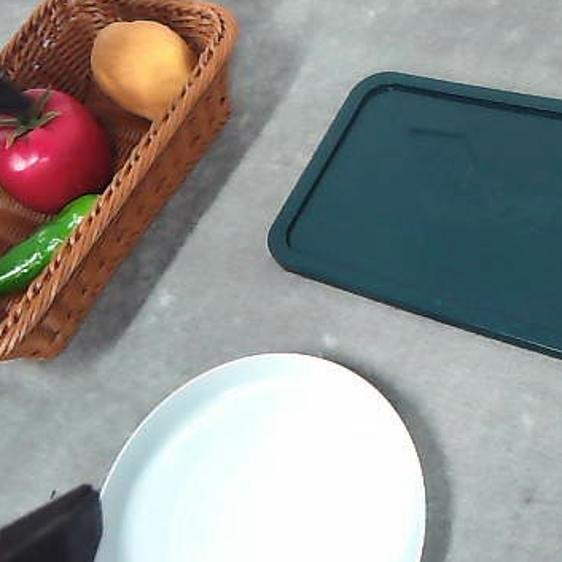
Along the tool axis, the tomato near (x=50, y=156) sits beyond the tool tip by 0.39 m.
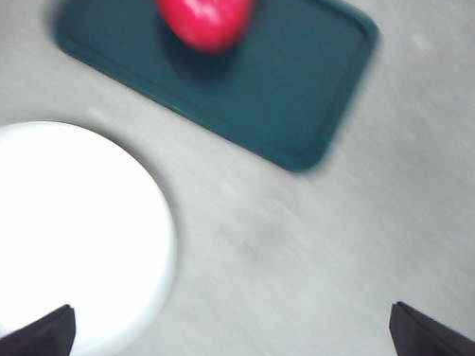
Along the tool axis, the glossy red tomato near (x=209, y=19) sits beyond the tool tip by 0.25 m.
